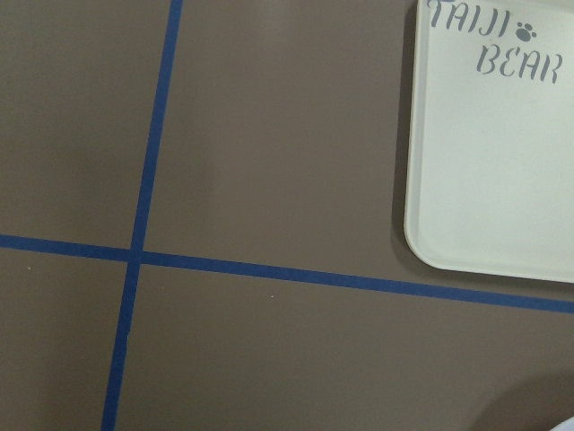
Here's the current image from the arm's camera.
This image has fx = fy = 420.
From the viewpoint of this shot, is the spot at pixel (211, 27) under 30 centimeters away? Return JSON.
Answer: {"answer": false}
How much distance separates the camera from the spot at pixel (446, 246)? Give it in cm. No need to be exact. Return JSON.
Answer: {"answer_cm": 35}
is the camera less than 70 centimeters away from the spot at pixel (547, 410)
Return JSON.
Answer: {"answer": true}
